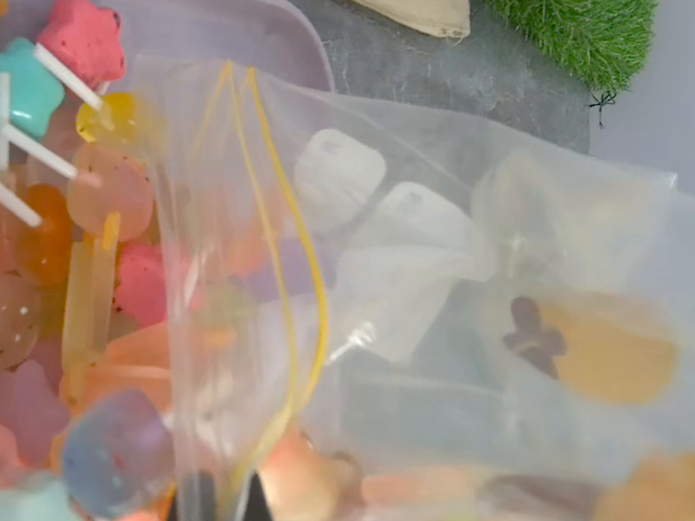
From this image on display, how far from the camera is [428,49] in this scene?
0.31m

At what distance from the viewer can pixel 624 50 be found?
1.631 ft

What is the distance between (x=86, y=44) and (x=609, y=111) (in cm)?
57.6

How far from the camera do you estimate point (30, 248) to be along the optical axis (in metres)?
0.12

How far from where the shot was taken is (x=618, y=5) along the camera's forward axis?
0.46 metres

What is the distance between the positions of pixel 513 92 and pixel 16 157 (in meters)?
0.35

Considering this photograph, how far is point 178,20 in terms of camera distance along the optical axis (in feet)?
0.53

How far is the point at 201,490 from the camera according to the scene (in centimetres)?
8.6

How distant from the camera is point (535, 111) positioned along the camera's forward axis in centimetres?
44.4

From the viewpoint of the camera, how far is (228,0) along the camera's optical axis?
172mm

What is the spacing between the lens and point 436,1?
29.0cm

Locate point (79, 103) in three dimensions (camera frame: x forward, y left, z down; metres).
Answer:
(0.126, 0.063, -0.034)

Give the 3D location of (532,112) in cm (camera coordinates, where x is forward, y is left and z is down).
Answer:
(44.0, -12.2, -9.9)

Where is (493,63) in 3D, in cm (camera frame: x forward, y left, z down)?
(38.0, -8.6, -11.5)
